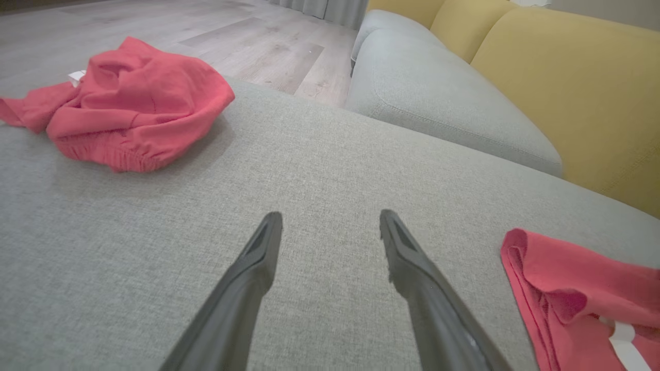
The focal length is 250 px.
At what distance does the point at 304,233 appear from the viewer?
7.56 inches

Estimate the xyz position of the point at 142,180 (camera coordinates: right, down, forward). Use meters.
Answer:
(-0.146, -0.012, 0.192)

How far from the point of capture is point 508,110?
29.43 inches

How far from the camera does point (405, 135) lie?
0.366 m

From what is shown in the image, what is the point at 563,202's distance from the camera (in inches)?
13.26

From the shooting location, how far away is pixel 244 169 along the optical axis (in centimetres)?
22.5

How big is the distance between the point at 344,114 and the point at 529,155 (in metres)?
0.546

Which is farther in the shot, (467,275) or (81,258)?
(467,275)

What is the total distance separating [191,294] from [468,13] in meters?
2.128

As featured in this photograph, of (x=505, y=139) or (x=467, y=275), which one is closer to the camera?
(x=467, y=275)

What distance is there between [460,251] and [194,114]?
0.248 metres

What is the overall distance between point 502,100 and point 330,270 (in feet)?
3.011

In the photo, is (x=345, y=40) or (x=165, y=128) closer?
(x=165, y=128)

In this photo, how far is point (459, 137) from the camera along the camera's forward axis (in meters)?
0.609

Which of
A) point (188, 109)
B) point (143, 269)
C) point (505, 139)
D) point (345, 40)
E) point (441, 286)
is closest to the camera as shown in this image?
point (441, 286)

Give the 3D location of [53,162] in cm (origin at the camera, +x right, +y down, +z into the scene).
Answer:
(-21.8, -2.7, 18.7)

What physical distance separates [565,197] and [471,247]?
255 millimetres

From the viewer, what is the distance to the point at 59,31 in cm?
117.4

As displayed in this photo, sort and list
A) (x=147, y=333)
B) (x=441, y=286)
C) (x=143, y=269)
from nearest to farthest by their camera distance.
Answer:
(x=441, y=286), (x=147, y=333), (x=143, y=269)

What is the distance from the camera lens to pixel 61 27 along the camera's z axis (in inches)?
47.92

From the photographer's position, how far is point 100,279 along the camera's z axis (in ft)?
0.456

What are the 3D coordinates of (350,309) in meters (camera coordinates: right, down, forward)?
(0.013, 0.073, 0.161)

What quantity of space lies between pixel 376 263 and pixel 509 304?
109 millimetres
